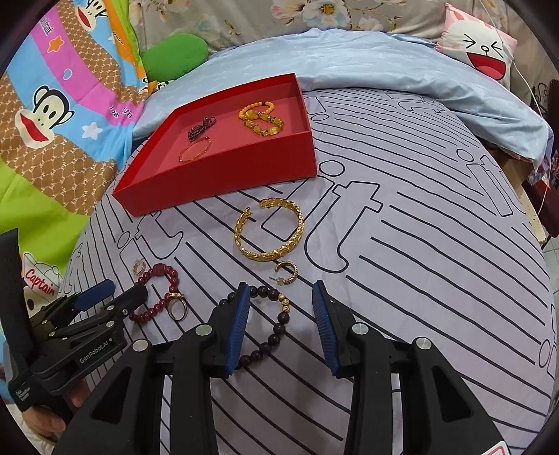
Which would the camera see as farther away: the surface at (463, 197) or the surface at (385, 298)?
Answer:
the surface at (463, 197)
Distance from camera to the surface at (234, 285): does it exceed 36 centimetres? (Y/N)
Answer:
N
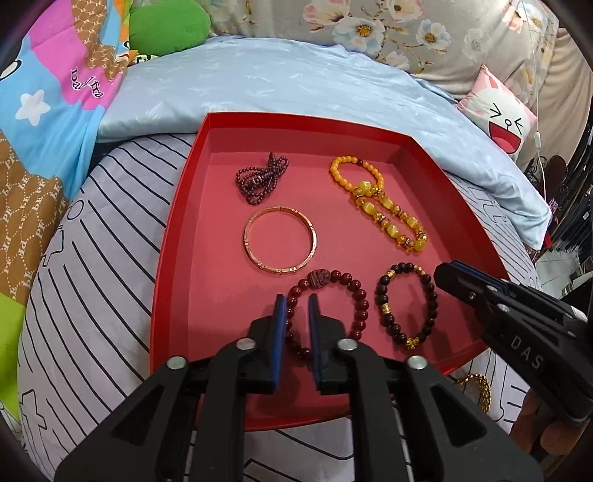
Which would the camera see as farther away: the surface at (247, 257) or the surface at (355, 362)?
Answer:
the surface at (247, 257)
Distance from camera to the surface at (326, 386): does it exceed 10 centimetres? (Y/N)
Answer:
N
